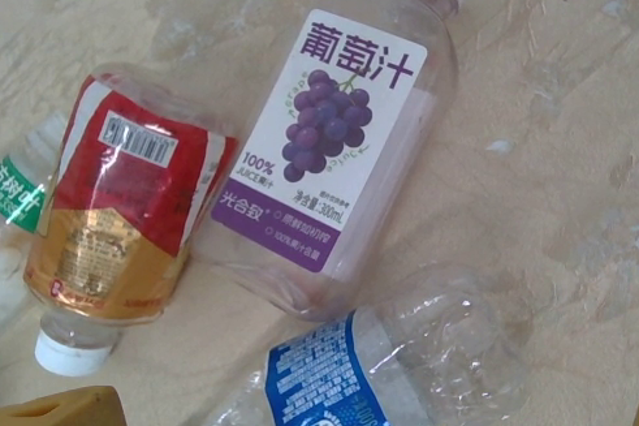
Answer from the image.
From the camera's view, the hand is located, with respect to the red-labelled bottle located at (117, 224), on the right.
direction to move the grape-juice bottle located at (345, 127) to reach the red-labelled bottle located at (117, 224), left or right: left
The answer for where the grape-juice bottle located at (345, 127) is vertically in the image relative to the red-labelled bottle located at (117, 224) is up.
